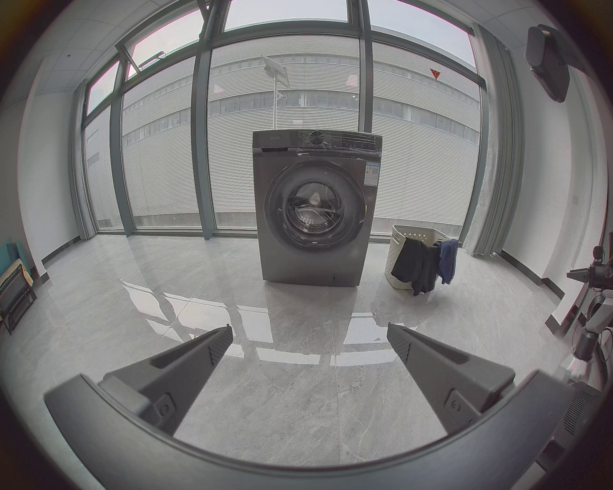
How much is the distance from point column 296, row 186 to point column 251, row 336? Answer in a sentence. Measured in 3D, the distance from point column 296, row 186 to point column 251, row 336 is 0.716m.
the depth at the blue garment at column 448, row 260? Answer in a sentence. Along the camera's viewing axis, the blue garment at column 448, row 260 is 0.768m out.
Guess how far the grey front-loading washing machine at column 316, row 207 is from the lens. Answer in a sentence. In camera coordinates, the grey front-loading washing machine at column 316, row 207 has a depth of 0.794m.
Give the depth of point column 283, row 246 relative to the camera. Answer in a sentence. Seen from the camera, point column 283, row 246 lies at a depth of 0.881m.
quick q: point column 416, row 167 farther from cam than point column 251, row 336? yes
